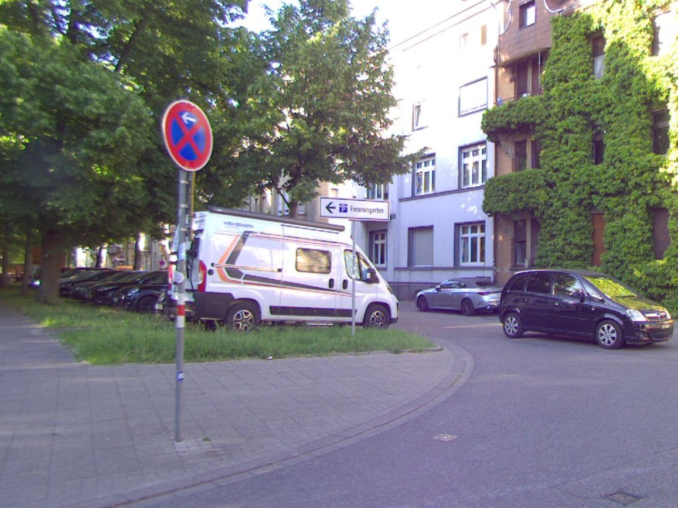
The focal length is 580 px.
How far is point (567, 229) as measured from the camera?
2134 cm

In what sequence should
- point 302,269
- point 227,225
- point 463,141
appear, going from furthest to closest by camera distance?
1. point 463,141
2. point 302,269
3. point 227,225

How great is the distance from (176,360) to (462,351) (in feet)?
16.3

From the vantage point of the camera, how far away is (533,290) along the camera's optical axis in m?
12.9

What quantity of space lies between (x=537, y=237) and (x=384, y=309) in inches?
433

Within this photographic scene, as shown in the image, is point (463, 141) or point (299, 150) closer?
point (299, 150)

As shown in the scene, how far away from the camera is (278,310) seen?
13.1m

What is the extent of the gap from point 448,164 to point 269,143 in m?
13.7

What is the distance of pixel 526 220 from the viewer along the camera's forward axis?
2393cm

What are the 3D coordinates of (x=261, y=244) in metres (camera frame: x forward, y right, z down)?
(12.82, -1.62, -0.19)

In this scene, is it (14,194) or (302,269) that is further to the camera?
(14,194)

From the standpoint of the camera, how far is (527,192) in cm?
2250

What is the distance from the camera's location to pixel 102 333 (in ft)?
33.7

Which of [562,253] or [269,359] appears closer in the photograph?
[269,359]

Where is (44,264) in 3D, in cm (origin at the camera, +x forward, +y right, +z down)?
(2102, -965, 34)

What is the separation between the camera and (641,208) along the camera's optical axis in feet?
62.2

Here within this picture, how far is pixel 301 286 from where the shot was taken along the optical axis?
13325 millimetres

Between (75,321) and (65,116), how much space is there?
19.1ft

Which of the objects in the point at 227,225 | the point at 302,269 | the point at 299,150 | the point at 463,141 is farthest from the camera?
the point at 463,141

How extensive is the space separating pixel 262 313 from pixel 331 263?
2002mm

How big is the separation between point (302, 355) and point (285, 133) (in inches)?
306

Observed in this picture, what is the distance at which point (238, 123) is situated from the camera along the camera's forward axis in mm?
17430

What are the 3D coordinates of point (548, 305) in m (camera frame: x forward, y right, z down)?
(12.19, 4.61, 1.09)
